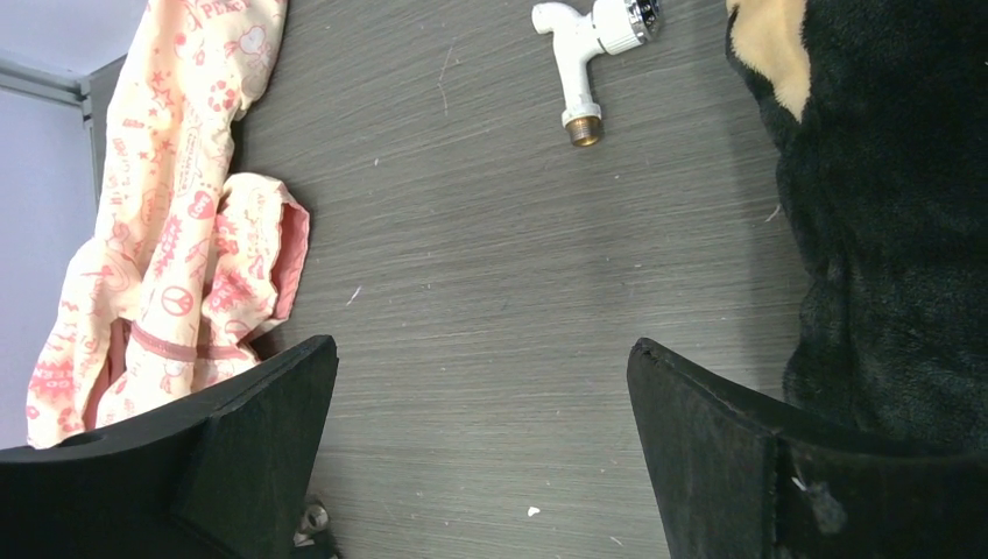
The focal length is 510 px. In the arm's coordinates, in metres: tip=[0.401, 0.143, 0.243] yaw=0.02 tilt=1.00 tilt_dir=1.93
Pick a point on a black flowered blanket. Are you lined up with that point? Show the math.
Black flowered blanket: pixel (896, 210)
Going straight down, the gripper lands at: (633, 322)
Offset right in the image ≈ 0.120 m
Offset up in the image ≈ 0.046 m
Image right, in the arm's axes = (cos(yaw), sin(yaw)) = (cos(0.02), sin(0.02)) = (1.000, 0.020)
Image up, in the arm's axes = (-sin(yaw), cos(yaw)) = (-0.020, 1.000)
Move = offset right × image right + offset up × image up = 0.120 × (1.000, 0.020) + 0.046 × (-0.020, 1.000) = (0.119, 0.048) m
Goal = tip + move = (0.401, 0.143) + (0.119, 0.048) = (0.520, 0.191) m
Length of the move = √(0.119² + 0.048²) = 0.128 m
Lined up (within 0.02 m)? 0.128 ≥ 0.02, so no
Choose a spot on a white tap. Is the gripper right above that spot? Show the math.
White tap: pixel (579, 52)
Going straight down, the gripper lands at: (633, 322)
Offset right in the image ≈ -0.026 m
Offset up in the image ≈ 0.185 m
Image right, in the arm's axes = (cos(yaw), sin(yaw)) = (cos(0.02), sin(0.02)) = (1.000, 0.020)
Image up, in the arm's axes = (-sin(yaw), cos(yaw)) = (-0.020, 1.000)
Move = offset right × image right + offset up × image up = -0.026 × (1.000, 0.020) + 0.185 × (-0.020, 1.000) = (-0.030, 0.184) m
Goal = tip + move = (0.401, 0.143) + (-0.030, 0.184) = (0.371, 0.327) m
Length of the move = √((-0.030)² + 0.184²) = 0.186 m
Lined up (within 0.02 m)? 0.186 ≥ 0.02, so no
